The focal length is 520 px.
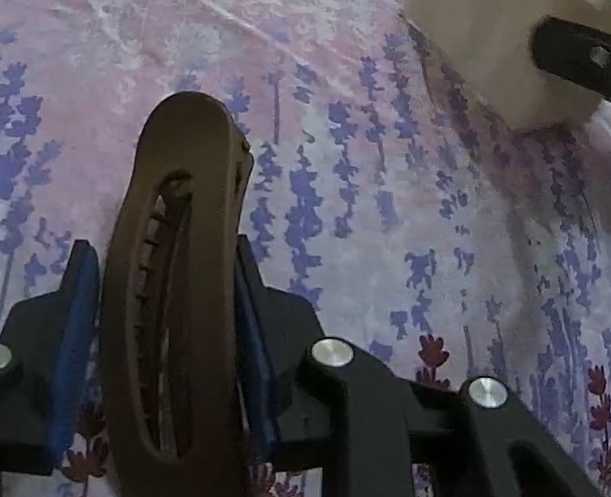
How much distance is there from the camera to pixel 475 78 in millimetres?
173

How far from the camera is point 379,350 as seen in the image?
131mm

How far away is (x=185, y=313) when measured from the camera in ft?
0.33

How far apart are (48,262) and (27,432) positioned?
0.07 meters

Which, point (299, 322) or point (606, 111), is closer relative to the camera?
point (299, 322)

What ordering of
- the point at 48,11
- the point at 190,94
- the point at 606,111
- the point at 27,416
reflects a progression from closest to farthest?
the point at 27,416 < the point at 190,94 < the point at 48,11 < the point at 606,111

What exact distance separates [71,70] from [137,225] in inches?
3.05

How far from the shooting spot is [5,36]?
15.2 centimetres

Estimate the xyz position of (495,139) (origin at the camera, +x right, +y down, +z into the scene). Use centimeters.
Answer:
(6.8, -3.4, 17.3)

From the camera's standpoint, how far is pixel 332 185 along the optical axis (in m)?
0.15

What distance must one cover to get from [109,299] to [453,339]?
0.09 metres

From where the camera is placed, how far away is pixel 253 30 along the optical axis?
17.3 centimetres

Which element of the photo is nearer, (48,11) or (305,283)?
(305,283)

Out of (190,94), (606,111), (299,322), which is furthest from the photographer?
(606,111)

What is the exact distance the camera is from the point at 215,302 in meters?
0.10

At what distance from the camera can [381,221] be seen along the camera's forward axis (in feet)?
0.49

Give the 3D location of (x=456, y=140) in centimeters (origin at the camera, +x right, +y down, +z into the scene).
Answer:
(5.2, -3.3, 16.8)

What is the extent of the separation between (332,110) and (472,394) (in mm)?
110

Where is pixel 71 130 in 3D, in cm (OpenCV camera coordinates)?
(-6.9, -3.4, 14.0)

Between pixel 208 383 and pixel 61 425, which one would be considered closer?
pixel 61 425

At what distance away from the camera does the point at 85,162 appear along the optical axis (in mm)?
137

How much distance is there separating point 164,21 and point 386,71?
82 millimetres
